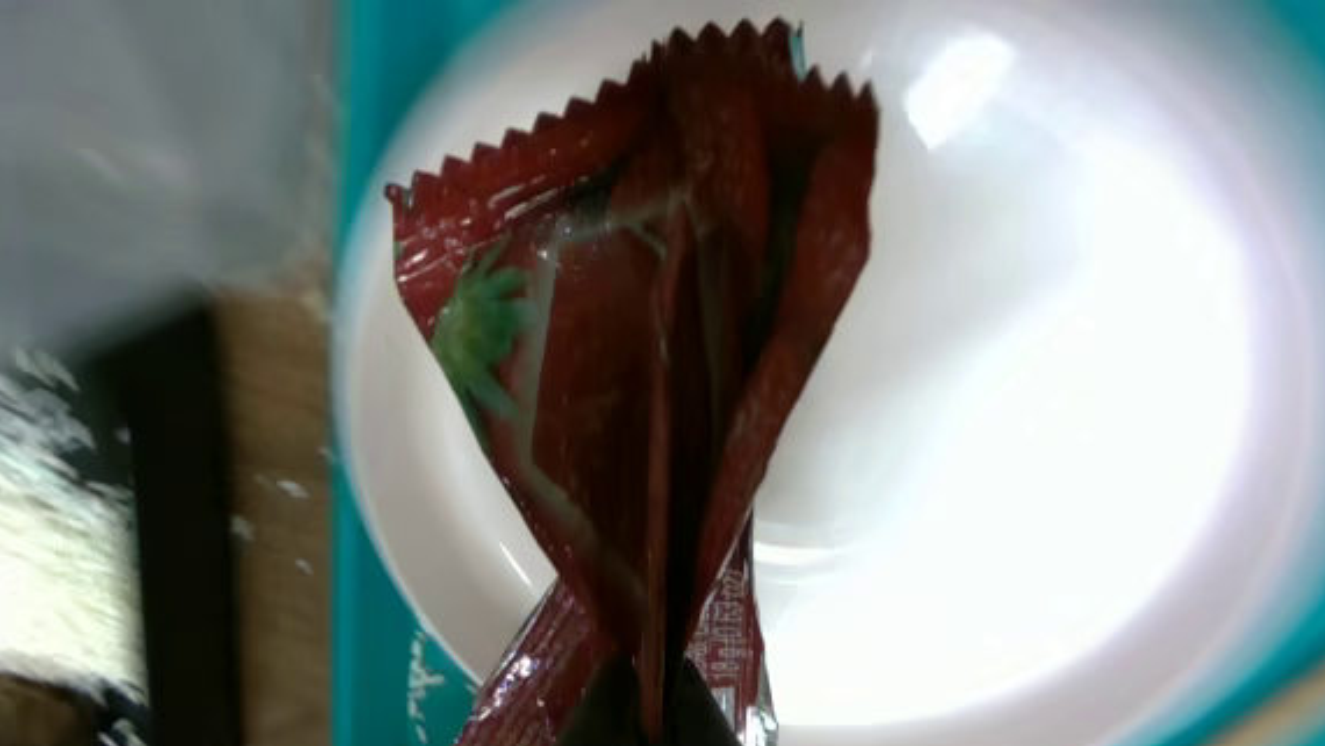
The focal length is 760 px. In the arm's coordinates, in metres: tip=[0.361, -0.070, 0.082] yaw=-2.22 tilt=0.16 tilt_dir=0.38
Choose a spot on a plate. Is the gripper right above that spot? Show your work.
Plate: pixel (1054, 526)
Spot straight below the gripper: (696, 447)
Gap right in the image ≈ 0.077 m
Gap up in the image ≈ -0.012 m
Image right, in the arm's axes = (cos(yaw), sin(yaw)) = (cos(-2.22), sin(-2.22)) = (-0.605, -0.797)
Image up, in the arm's axes = (-sin(yaw), cos(yaw)) = (0.797, -0.605)
Move = gap right × image right + gap up × image up = 0.077 × (-0.605, -0.797) + (-0.012) × (0.797, -0.605) = (-0.056, -0.054) m
New position = tip + move = (0.361, -0.070) + (-0.056, -0.054) = (0.305, -0.124) m
Distance to move = √((-0.056)² + (-0.054)²) = 0.078 m
Lined up (within 0.02 m)? 0.078 ≥ 0.02, so no
